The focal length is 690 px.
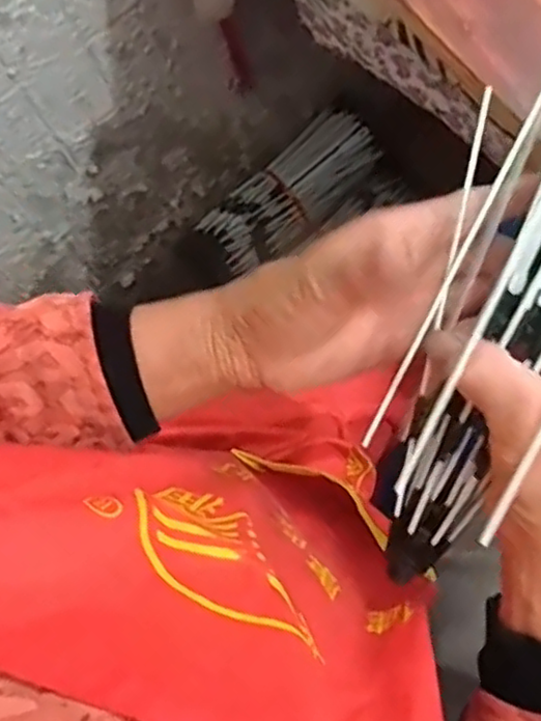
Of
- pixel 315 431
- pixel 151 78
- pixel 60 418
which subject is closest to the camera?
pixel 60 418

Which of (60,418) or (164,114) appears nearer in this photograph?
(60,418)

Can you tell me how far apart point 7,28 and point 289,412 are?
0.435 meters

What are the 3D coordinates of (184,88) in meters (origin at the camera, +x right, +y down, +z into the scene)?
(-0.096, -0.325, 0.869)

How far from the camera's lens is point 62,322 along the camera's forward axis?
328 millimetres

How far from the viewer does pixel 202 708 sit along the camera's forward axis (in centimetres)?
17.8

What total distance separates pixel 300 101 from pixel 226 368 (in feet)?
2.563

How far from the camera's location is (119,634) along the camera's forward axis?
20.8cm

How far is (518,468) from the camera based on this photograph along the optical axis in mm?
266

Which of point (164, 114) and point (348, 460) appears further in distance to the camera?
point (164, 114)

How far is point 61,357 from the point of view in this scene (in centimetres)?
32.0

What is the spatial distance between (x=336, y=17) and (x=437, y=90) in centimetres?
10.8

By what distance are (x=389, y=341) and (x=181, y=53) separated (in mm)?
621

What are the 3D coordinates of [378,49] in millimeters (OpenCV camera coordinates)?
(98, -272, 609)

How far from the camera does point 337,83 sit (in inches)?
38.99

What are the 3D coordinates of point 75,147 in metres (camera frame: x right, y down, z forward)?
(-0.215, -0.241, 0.841)

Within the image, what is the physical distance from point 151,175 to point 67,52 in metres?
0.246

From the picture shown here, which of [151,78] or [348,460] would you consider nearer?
[348,460]

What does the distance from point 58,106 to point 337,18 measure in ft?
1.075

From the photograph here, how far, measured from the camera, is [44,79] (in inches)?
29.19

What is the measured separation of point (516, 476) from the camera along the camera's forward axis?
0.876ft

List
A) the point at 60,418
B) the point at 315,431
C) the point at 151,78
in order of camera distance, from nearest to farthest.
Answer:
the point at 60,418 < the point at 315,431 < the point at 151,78

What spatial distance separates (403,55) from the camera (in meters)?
0.607
